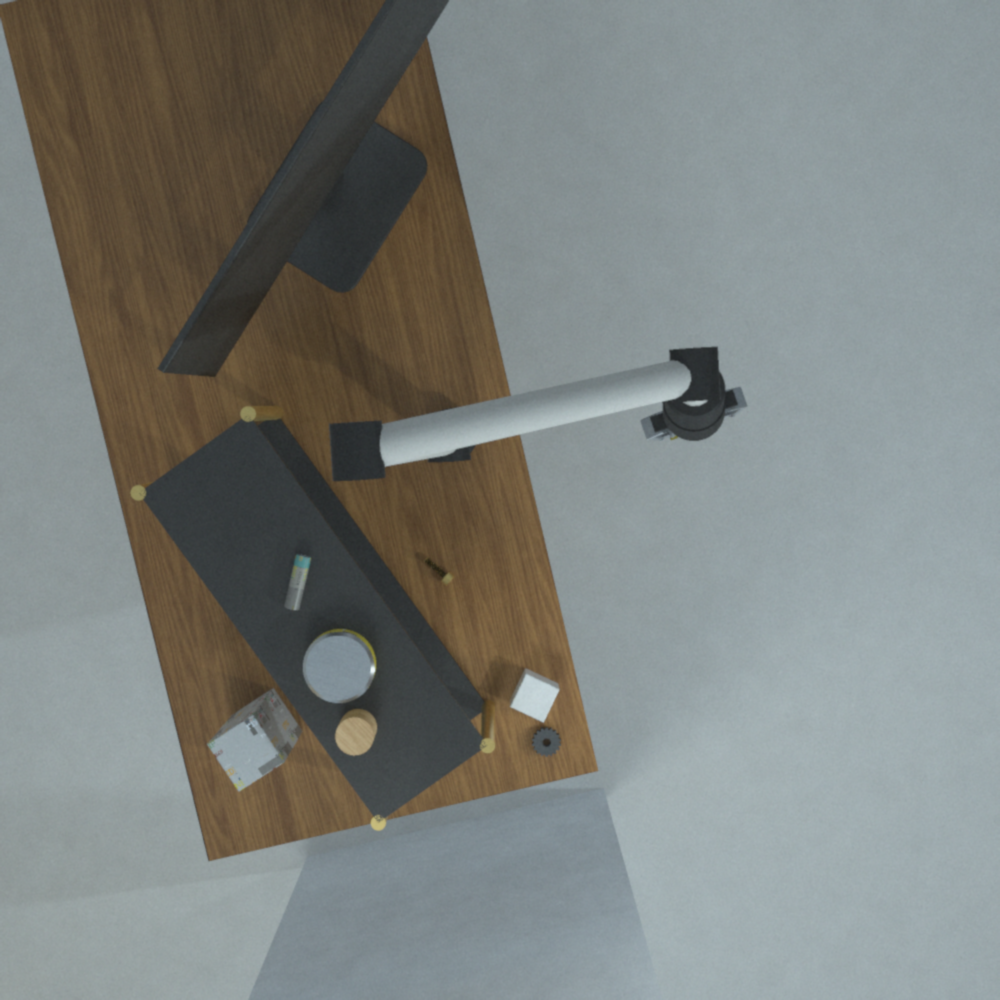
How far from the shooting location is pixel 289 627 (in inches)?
82.67

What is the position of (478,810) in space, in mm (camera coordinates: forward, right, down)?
(3259, -40, 579)

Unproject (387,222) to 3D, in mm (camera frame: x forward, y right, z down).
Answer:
(2332, -150, -370)

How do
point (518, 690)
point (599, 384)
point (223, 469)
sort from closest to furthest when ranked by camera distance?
point (599, 384), point (223, 469), point (518, 690)

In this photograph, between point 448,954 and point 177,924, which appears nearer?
point 448,954

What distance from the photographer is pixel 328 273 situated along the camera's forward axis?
2336mm

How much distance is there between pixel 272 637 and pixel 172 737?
1.229 m

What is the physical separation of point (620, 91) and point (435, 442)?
1.573 m

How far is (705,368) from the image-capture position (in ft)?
6.285

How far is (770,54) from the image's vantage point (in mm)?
3182

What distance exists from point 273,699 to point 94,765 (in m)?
1.049

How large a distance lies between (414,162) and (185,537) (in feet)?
1.992

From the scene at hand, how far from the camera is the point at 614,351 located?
3211 mm

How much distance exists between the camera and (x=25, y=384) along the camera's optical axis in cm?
321.2

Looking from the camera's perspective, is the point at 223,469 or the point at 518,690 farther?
the point at 518,690

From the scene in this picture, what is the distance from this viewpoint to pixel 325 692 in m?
2.069

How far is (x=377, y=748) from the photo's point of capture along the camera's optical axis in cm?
210.8
